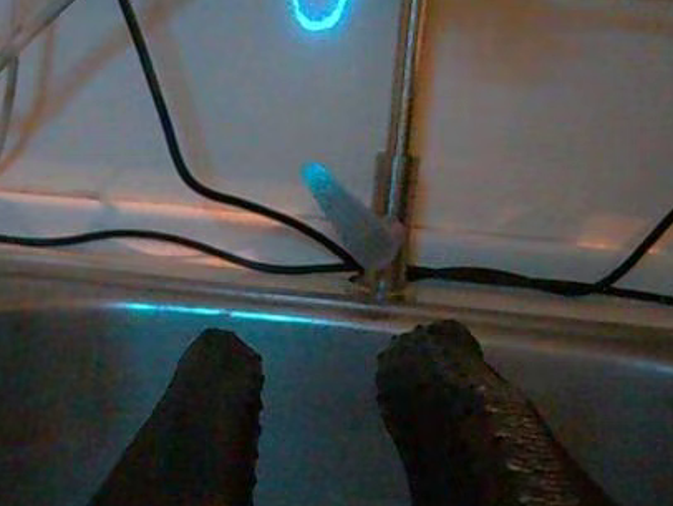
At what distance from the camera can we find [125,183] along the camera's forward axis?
0.472m

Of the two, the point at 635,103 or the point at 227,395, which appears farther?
the point at 635,103

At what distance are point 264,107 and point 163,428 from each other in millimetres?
388

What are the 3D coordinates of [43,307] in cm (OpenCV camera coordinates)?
(-16.8, 3.1, 36.7)

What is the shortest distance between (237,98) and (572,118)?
0.698 feet

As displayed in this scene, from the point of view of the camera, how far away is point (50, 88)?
0.459 metres

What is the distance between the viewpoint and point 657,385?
0.360 meters

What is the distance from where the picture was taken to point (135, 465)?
6.8 cm

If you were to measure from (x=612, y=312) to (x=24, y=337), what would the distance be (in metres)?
0.353

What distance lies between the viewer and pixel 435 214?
18.19 inches

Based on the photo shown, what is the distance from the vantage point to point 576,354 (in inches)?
14.62

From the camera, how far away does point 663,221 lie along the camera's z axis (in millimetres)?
422

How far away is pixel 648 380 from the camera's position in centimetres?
36.1

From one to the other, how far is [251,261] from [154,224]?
0.248 feet

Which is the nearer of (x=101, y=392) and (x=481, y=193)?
(x=101, y=392)

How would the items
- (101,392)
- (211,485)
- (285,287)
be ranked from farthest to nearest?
(285,287) > (101,392) > (211,485)

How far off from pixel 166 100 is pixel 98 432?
222 millimetres

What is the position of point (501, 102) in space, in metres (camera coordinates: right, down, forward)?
(0.102, -0.094, 0.433)

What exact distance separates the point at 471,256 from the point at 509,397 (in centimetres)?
38.6

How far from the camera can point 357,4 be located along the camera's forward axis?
1.378 ft

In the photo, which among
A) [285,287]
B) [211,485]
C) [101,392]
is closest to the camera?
[211,485]

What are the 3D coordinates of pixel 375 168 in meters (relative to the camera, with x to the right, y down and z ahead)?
(0.024, -0.054, 0.438)

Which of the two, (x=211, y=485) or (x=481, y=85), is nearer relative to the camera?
(x=211, y=485)
